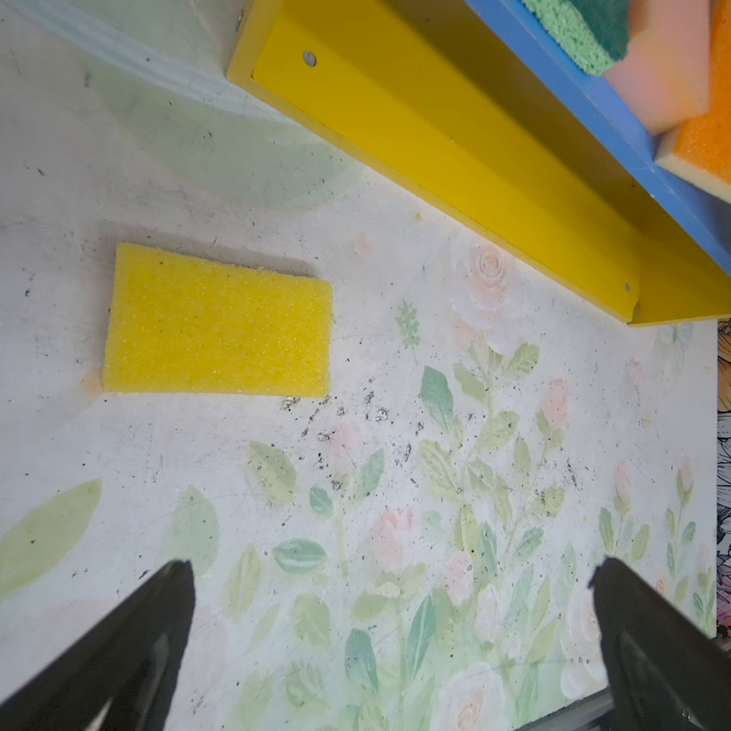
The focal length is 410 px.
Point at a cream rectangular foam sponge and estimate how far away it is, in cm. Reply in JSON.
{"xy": [656, 80], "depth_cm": 21.9}
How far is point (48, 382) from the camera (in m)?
0.195
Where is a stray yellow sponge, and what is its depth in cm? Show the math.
Position in the image: (213, 328)
Endpoints: (214, 392), (227, 266)
Size in pixels = √((227 − 214)² + (392 − 266)²) = 127 px
Physical size ≈ 6.5 cm
Depth = focal length × physical size / size in pixels = 410 × 6.5 / 127 = 21.0 cm
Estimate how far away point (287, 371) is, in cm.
24.3
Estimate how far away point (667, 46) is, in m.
0.209
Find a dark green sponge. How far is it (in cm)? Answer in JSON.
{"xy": [587, 26], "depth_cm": 18.9}
